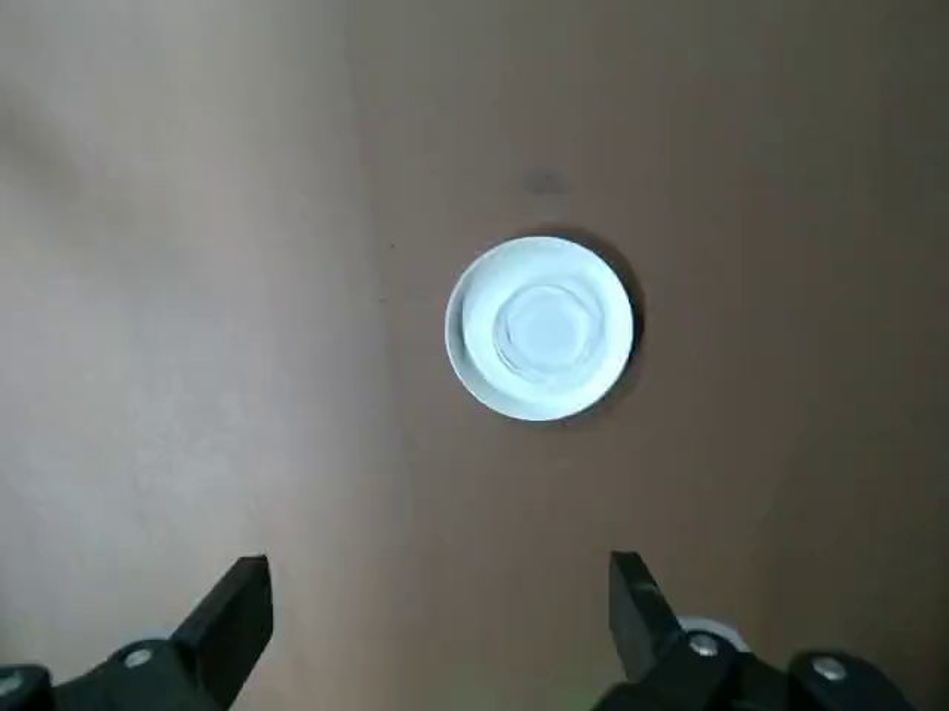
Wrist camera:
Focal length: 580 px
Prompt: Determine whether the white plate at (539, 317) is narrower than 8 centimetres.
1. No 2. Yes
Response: 1

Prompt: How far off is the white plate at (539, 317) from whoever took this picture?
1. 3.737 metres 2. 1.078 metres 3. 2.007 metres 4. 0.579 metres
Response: 4

